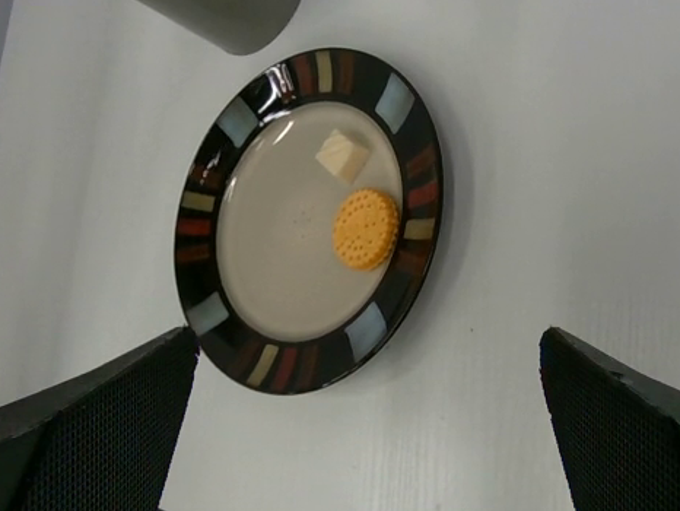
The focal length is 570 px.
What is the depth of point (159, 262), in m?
0.476
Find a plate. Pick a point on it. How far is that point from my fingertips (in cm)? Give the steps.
Where the fingertips would meet: at (363, 333), depth: about 14.9 cm
Plate: at (285, 320), depth: about 37.0 cm
Ahead = object depth - fingertip depth = 37.0 - 14.9 = 22.1 cm
Right of the fingertips: about -5.6 cm
Down from the fingertips: about 2.1 cm
Distance = sqrt(ahead^2 + right^2 + down^2) = sqrt(22.1^2 + (-5.6)^2 + 2.1^2) = 22.9 cm
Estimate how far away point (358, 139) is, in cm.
36.1
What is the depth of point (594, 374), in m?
0.113
